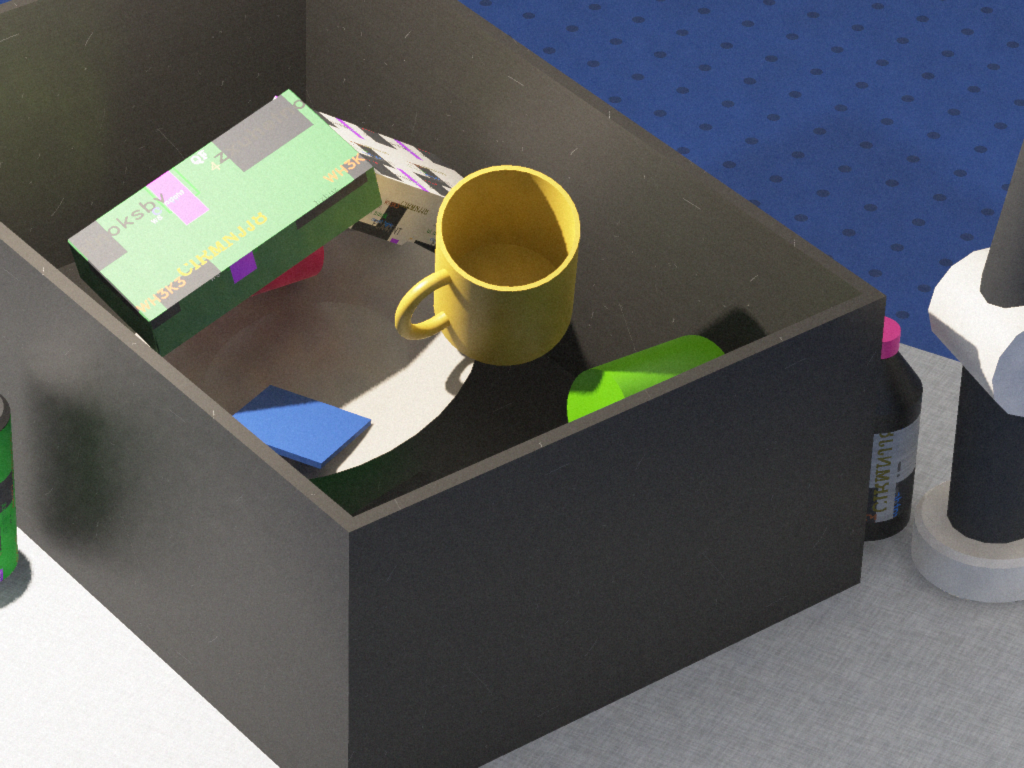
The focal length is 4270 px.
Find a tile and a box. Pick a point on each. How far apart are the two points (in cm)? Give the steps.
Tile: pixel (300, 425), depth ≈ 264.1 cm
Box: pixel (225, 222), depth ≈ 263.1 cm
Difference across the image ≈ 13.3 cm
Depth difference = 264.1 - 263.1 = 1.0 cm
Straight-line distance = √(difference across the image² + depth difference²) = √(13.3² + 1.0²) = 13.3 cm
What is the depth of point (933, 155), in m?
4.25
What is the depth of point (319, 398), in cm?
269.2
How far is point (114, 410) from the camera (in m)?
2.56
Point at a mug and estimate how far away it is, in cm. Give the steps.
Position in the image: (500, 267)
Opposite edges: (470, 357), (528, 169)
Span in pixels = √((528 - 470)² + (357 - 169)²) = 197 px
Actual span ≈ 12.7 cm
Distance = focal length × actual span / span in pixels = 4270 × 12.7 / 197 = 275.3 cm
